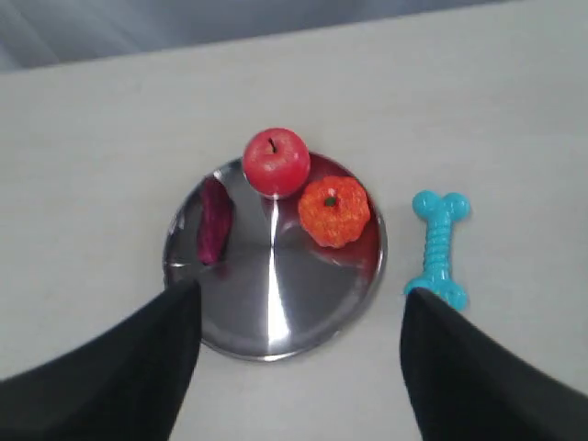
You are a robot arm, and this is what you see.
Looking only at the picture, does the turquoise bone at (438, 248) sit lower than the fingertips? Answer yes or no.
no
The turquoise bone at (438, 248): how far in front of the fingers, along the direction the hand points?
330 millimetres
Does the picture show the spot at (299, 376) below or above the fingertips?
below
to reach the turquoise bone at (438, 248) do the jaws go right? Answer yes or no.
yes
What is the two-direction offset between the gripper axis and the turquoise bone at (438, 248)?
right 156 millimetres / down 140 millimetres
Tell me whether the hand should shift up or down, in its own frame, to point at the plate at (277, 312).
down
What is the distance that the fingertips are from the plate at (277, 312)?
389 millimetres
